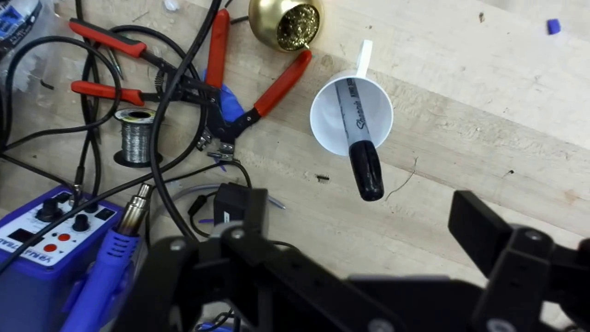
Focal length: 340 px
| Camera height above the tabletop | 37.6 cm |
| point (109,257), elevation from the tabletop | 9.6 cm |
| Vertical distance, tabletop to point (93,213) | 3.0 cm |
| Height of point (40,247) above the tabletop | 10.7 cm |
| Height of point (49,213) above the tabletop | 6.2 cm |
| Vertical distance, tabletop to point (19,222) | 8.5 cm |
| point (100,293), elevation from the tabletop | 11.4 cm |
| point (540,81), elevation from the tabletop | 0.0 cm |
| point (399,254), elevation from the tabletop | 0.0 cm |
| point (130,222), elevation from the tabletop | 7.0 cm |
